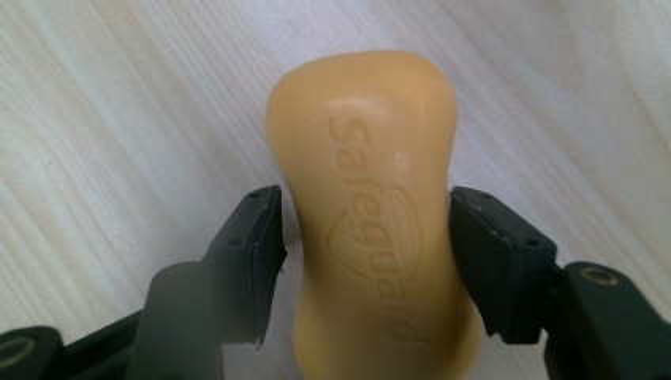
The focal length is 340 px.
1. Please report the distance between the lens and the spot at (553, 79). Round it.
11 cm.
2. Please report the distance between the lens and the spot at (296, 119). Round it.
7 cm.
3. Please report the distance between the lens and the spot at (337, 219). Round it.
7 cm.
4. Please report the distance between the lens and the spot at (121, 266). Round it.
11 cm.
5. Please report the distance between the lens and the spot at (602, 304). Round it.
6 cm.
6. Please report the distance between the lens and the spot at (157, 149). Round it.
11 cm.
